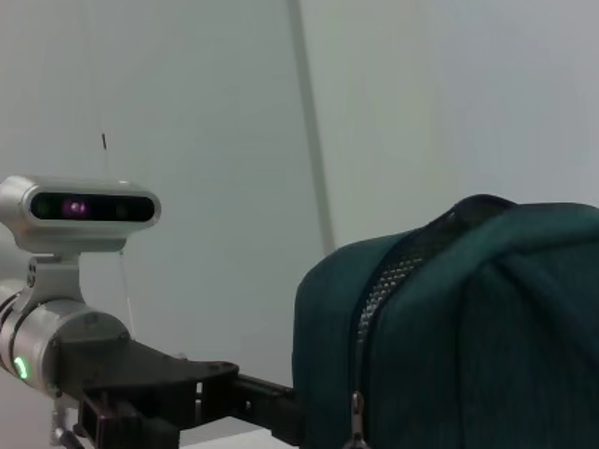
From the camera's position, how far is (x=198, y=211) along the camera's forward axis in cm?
155.0

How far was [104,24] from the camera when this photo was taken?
5.005 ft

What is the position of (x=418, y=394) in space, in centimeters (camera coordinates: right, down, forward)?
(5.6, 8.1, 41.0)

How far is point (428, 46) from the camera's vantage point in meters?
1.15

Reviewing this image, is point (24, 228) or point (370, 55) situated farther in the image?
point (370, 55)

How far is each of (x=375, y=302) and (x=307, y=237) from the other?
3.809ft

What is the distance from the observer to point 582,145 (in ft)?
2.90

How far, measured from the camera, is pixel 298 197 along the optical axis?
62.18 inches

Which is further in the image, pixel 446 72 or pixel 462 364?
pixel 446 72

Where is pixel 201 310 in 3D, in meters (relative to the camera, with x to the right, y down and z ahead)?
(-0.176, 0.155, 1.546)

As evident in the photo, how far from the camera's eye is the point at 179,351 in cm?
153.9

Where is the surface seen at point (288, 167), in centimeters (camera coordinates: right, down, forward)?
(-2.1, -10.5, 157.8)

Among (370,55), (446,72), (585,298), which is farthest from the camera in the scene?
(370,55)

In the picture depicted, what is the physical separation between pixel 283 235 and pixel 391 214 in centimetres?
29.8

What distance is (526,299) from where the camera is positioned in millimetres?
398

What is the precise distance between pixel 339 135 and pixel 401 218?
24.6 centimetres

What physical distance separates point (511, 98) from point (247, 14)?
28.24 inches

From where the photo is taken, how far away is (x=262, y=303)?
1.56m

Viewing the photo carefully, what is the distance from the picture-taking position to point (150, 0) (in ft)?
5.06

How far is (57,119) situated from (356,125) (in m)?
0.53

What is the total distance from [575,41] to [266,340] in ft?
2.84

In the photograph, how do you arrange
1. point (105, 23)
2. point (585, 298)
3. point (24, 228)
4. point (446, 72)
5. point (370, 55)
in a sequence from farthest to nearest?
point (105, 23) → point (370, 55) → point (446, 72) → point (24, 228) → point (585, 298)

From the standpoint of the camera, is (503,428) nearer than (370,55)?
Yes
